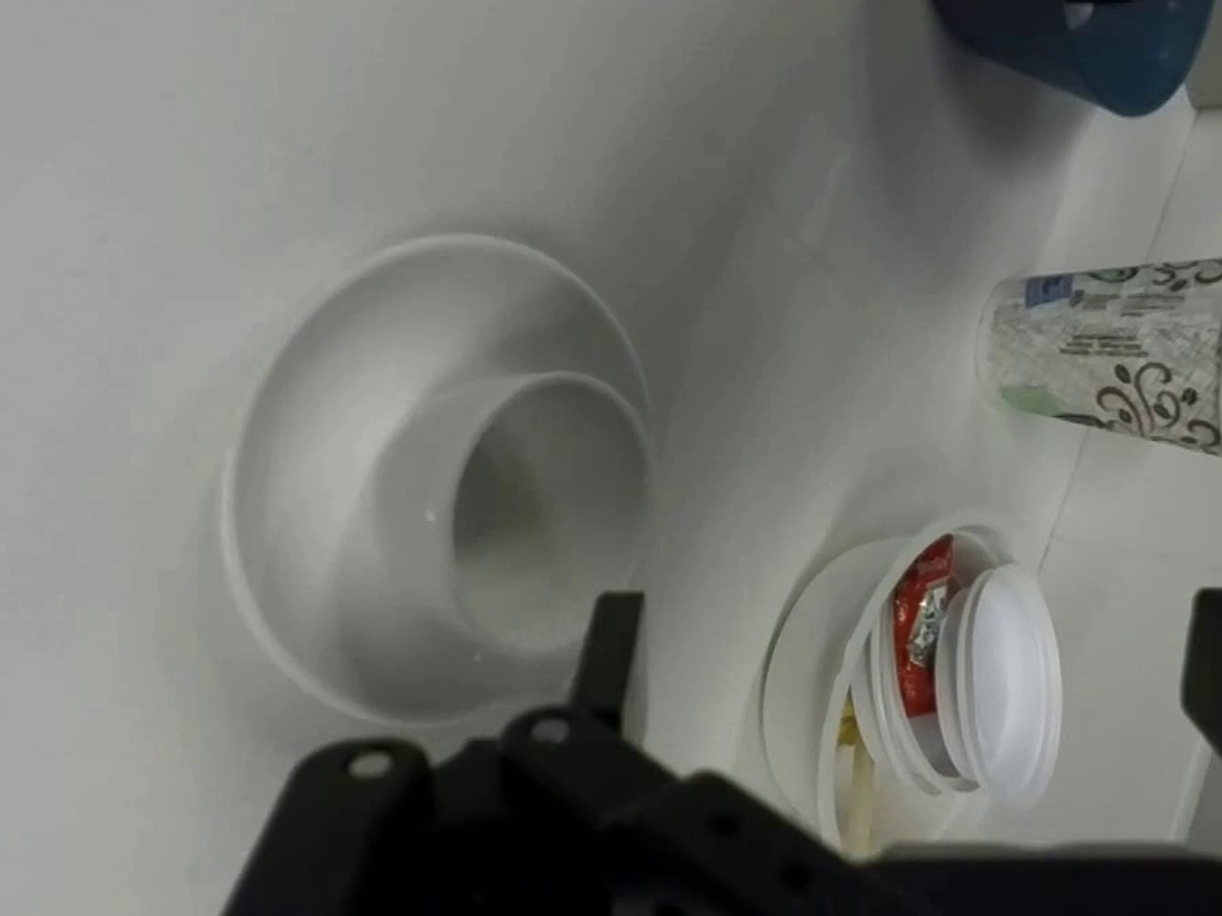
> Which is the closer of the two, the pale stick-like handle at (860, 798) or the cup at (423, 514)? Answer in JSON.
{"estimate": "cup"}
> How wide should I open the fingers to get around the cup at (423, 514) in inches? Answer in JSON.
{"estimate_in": 3.1}
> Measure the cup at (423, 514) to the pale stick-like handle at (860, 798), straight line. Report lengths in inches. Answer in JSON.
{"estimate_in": 8.0}
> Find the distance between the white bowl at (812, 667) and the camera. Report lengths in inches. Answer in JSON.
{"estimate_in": 14.4}
